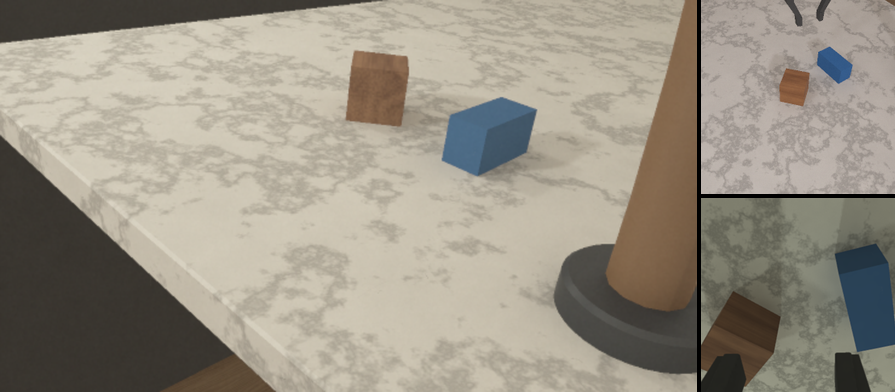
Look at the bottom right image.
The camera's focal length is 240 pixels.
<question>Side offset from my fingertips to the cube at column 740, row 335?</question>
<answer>4.7 cm to the left.</answer>
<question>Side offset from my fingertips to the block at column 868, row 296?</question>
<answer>4.7 cm to the right.</answer>
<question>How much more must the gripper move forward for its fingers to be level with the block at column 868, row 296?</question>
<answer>The block at column 868, row 296: 8.4 cm.</answer>
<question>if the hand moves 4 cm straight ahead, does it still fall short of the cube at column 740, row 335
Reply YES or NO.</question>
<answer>YES.</answer>
